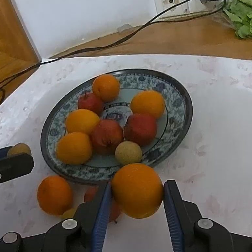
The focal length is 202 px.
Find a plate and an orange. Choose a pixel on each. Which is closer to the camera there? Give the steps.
Plate: at (184, 111), depth ≈ 20.4 cm
Orange: at (138, 191), depth ≈ 10.9 cm
Depths: 10.9 < 20.4
Answer: orange
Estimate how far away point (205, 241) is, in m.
0.07
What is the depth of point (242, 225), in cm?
13.0
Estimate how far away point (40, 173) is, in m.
0.21
